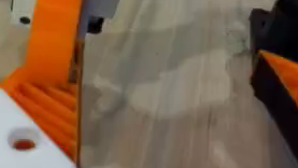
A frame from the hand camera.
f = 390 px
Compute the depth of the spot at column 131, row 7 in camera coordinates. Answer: 55.8cm
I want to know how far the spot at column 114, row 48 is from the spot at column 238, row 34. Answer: 18.3cm
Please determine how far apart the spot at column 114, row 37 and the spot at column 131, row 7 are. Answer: 8.1cm
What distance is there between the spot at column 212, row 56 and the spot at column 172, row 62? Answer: 5.7cm
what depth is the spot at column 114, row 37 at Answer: 49.6cm
